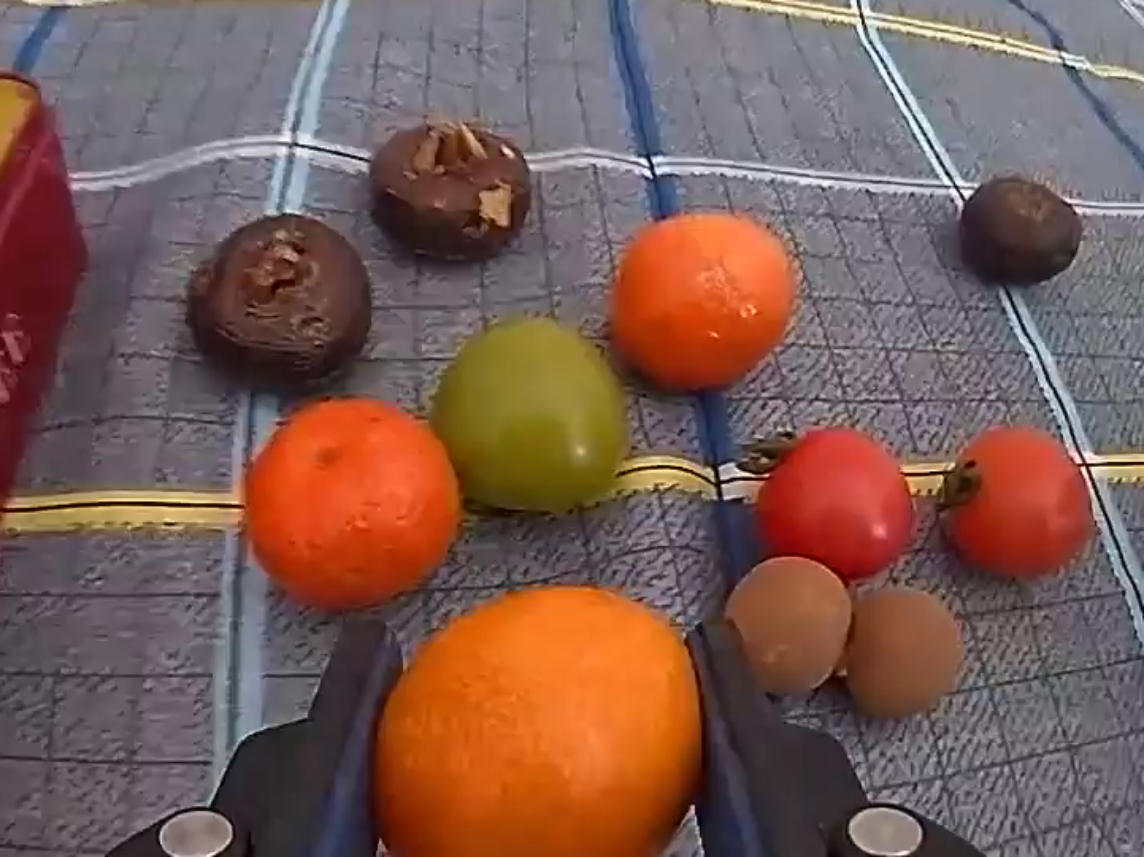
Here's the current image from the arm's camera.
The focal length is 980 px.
- quick one: does the small orange at pixel (x=351, y=507) move right or left to get to the green fruit at pixel (x=527, y=419)?
- right
- Is the green fruit at pixel (x=527, y=419) narrower than 2 cm or not? (Y/N)
- N
- Is the small orange at pixel (x=351, y=507) narrow enough to fit between fingers with a 2 cm opening? (Y/N)
- N
